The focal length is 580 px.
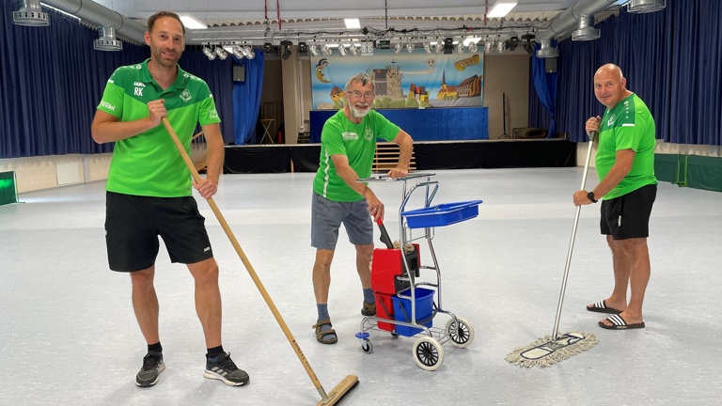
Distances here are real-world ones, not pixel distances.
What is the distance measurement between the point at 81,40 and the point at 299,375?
1339cm

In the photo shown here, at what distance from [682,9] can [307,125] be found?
37.6 ft

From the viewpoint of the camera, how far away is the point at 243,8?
44.9 ft

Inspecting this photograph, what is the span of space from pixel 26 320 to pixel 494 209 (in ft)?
19.2

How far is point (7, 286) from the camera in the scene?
14.0 ft

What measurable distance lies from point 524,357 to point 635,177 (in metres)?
1.20

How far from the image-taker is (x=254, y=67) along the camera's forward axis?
17.8 metres

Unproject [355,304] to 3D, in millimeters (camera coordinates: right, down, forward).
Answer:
(-33, 640, 3701)

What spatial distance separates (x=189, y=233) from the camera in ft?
8.07

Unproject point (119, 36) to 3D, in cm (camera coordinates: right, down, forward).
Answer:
(-622, -430, 1506)

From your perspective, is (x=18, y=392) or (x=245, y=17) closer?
(x=18, y=392)

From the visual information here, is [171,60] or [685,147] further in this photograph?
[685,147]

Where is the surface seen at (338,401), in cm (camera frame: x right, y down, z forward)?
(-9, 78, 228)

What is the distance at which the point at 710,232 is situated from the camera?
5.73m

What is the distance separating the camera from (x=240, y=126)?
18.0 meters

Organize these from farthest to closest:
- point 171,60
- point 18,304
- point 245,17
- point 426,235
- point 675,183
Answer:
point 245,17, point 675,183, point 18,304, point 426,235, point 171,60

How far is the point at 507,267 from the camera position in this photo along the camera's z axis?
14.9 feet

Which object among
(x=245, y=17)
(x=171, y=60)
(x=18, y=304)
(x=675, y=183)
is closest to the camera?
(x=171, y=60)

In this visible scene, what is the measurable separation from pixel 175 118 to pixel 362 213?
1.15m

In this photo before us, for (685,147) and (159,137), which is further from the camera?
(685,147)

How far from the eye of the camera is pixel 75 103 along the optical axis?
13406 millimetres

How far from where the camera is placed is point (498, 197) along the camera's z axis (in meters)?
9.20

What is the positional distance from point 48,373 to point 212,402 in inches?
35.5
